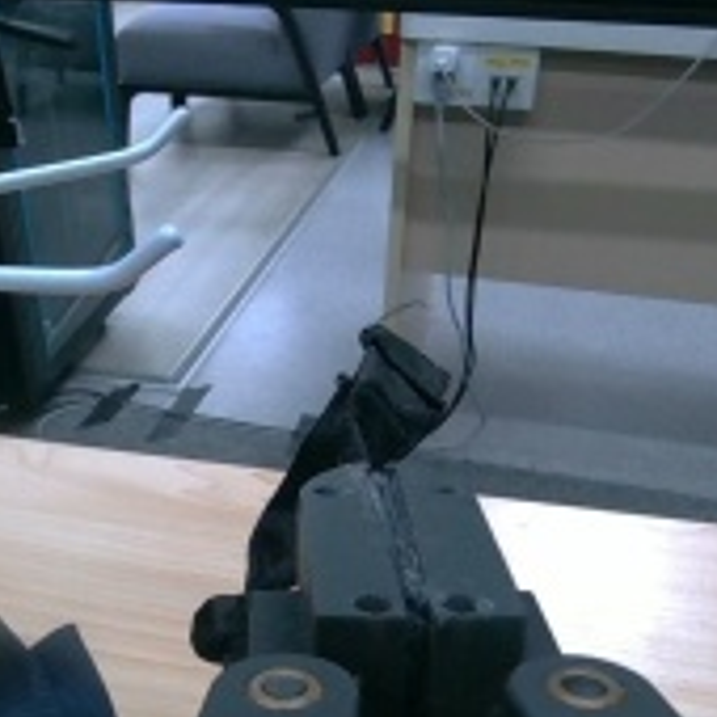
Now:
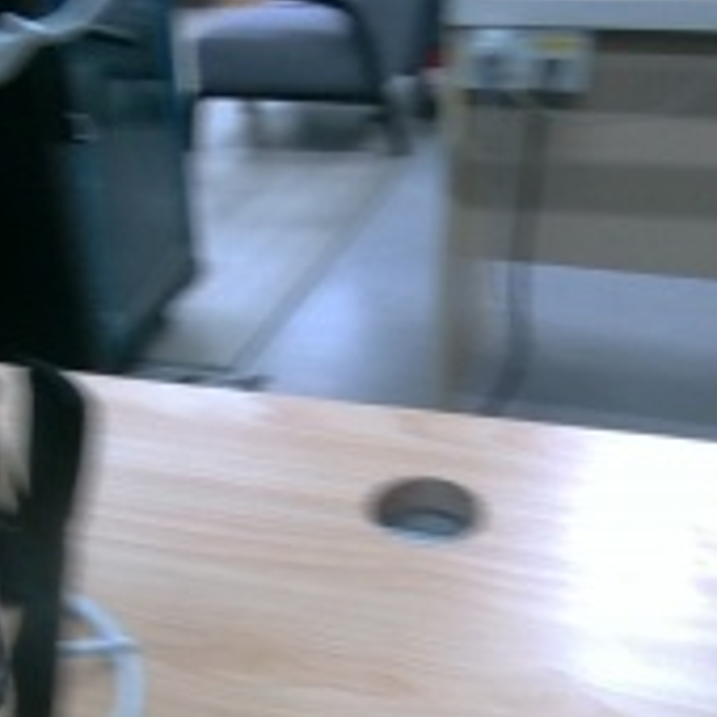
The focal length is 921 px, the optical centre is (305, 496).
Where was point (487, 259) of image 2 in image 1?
[432, 272]
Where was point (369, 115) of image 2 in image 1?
[300, 113]
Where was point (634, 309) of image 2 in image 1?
[572, 319]
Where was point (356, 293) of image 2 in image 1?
[292, 298]
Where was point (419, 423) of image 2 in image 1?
hidden
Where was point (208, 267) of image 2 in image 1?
[143, 271]
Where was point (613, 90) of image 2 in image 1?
[560, 109]
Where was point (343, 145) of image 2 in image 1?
[274, 143]
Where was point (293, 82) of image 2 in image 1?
[225, 79]
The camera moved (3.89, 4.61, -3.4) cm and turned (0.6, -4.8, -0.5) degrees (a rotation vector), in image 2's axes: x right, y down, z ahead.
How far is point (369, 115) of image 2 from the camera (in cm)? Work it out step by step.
Match in image 1: (300, 113)
Lens distortion: small
Without the rotation = (300, 113) rotated by (-0.6, 4.8, 0.5) degrees = (380, 123)
Parallax in x = 380 - 369 = 11 px
Pixels from centre = 380 - 305 = 75 px
Depth = (focal length · move right - pixels from centre · move ahead) / parallax = (921 · 3.89 - 75 · (-3.4)) / 11 = (3582.69 - (-255)) / 11 = 3837.69 / 11 = 348.9 cm
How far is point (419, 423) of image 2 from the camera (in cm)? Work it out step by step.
Match in image 1: hidden, so can't triangulate
Depth ≈ 45.8 cm
